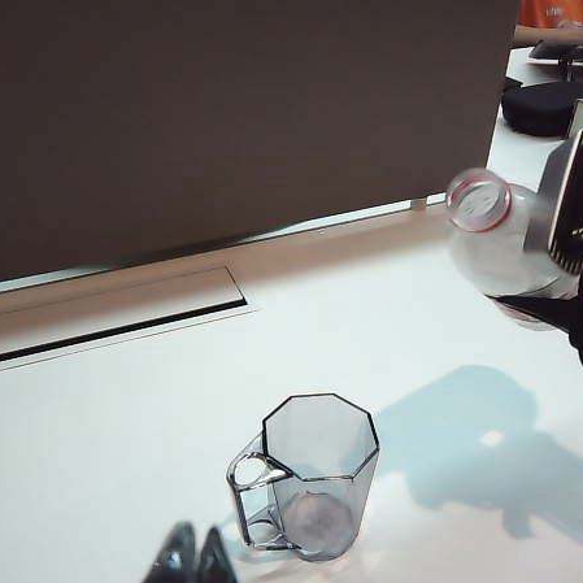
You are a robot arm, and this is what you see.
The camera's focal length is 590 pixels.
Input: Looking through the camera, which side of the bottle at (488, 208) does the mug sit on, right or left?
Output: left
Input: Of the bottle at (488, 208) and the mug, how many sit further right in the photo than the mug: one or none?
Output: one
